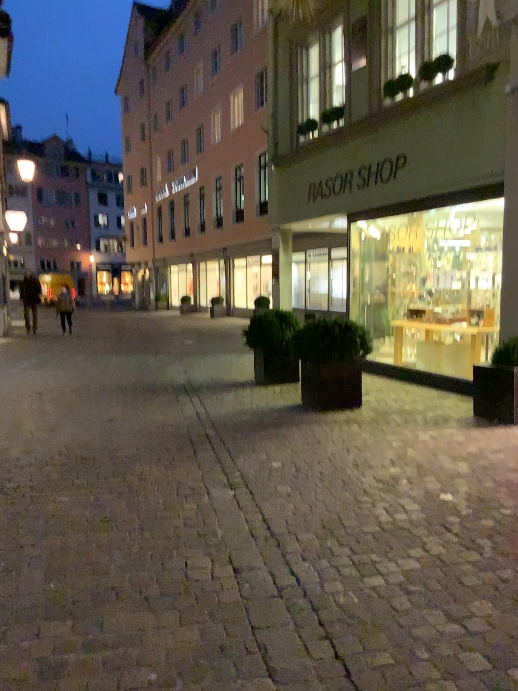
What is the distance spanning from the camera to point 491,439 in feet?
15.3

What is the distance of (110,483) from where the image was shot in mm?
3707

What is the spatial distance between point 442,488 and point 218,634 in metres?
1.97

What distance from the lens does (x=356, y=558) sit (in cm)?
271

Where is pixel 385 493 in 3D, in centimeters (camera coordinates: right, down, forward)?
(79, 96, 353)

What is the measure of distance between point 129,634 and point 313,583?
814 millimetres

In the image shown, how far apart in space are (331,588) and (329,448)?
210 centimetres

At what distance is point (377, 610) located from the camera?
2.29m

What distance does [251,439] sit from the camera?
4.78 m

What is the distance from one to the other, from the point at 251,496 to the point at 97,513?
92 cm

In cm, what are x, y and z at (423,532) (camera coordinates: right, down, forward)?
(87, 101, 299)

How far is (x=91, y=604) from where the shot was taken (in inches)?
90.4

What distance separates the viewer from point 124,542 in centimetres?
285

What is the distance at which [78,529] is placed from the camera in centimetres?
299

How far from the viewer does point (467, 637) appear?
2.11 m

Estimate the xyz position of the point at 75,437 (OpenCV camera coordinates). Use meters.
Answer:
(-1.53, 0.83, 4.79)

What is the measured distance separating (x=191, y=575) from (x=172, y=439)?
7.44ft
